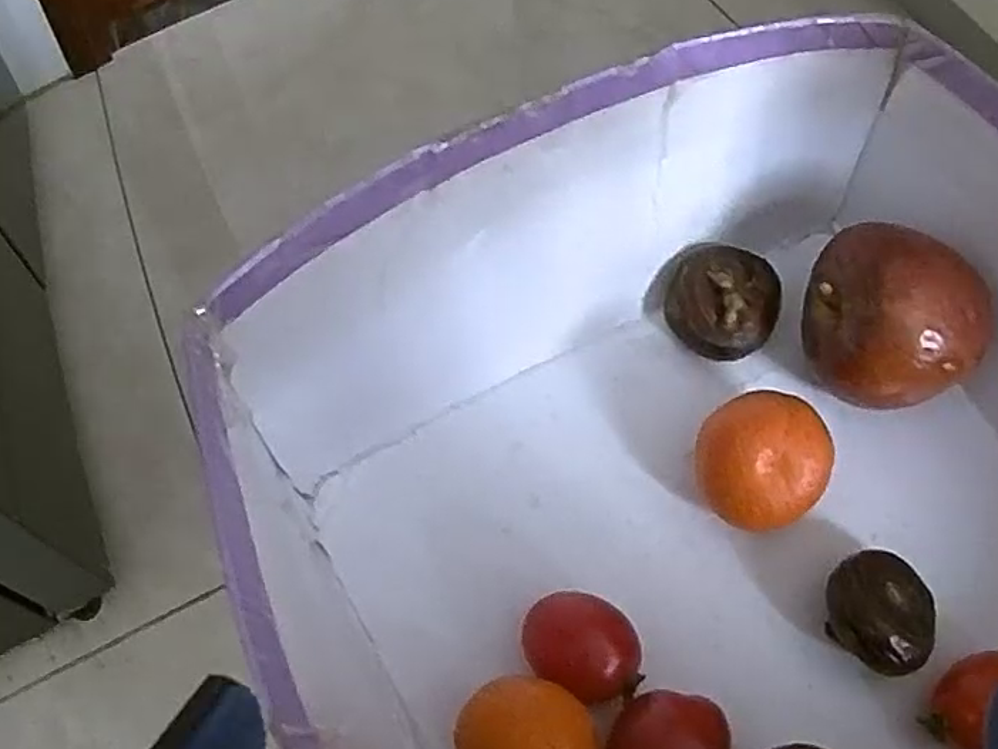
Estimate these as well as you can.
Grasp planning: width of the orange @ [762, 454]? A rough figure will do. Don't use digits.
Five centimetres.
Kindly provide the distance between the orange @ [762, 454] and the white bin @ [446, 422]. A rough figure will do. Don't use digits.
Eleven centimetres.
